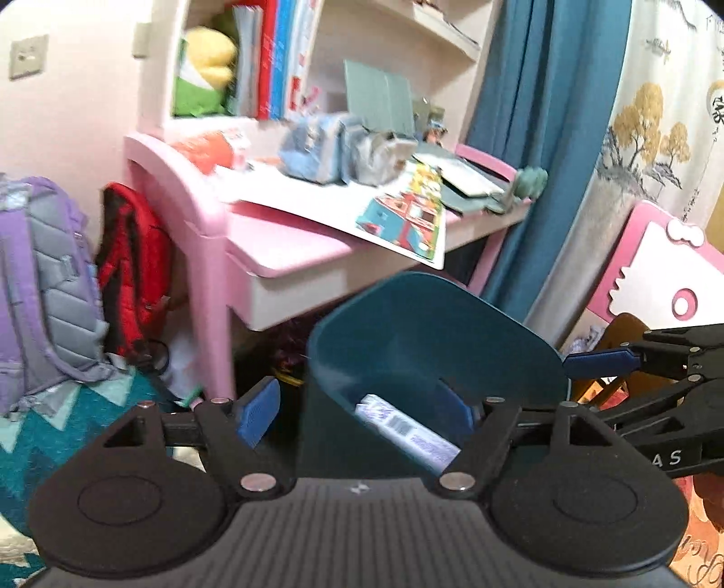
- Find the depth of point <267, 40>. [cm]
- The camera is 47.0 cm from point <267, 40>.
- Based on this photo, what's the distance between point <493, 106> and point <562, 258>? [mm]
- Best guess: 629 mm.
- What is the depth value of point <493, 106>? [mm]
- Its depth is about 1053 mm.
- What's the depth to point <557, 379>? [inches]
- 12.2 in, roughly.
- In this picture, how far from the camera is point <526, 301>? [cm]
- Point <526, 301> sits about 124.4 cm away.
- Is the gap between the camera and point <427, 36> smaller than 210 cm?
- Yes
